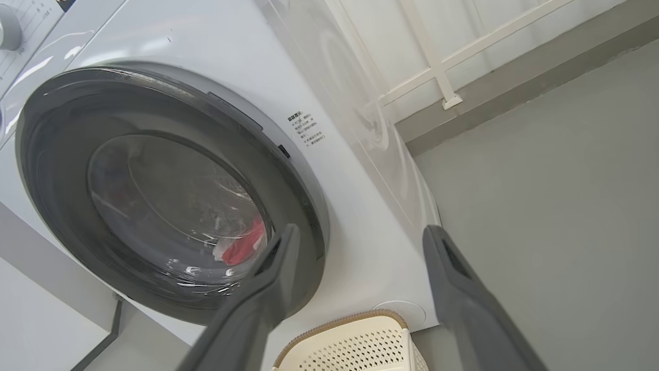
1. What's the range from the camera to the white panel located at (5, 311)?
About 1.47 m.
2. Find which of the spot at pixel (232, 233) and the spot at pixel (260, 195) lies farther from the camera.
The spot at pixel (232, 233).
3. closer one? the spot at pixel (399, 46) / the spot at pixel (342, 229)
The spot at pixel (342, 229).
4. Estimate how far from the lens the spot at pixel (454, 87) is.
About 1.38 m.
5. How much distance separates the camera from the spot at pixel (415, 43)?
About 1.27 m.
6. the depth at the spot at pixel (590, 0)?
About 1.14 m.
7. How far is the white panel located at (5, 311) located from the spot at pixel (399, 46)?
About 2.18 m.
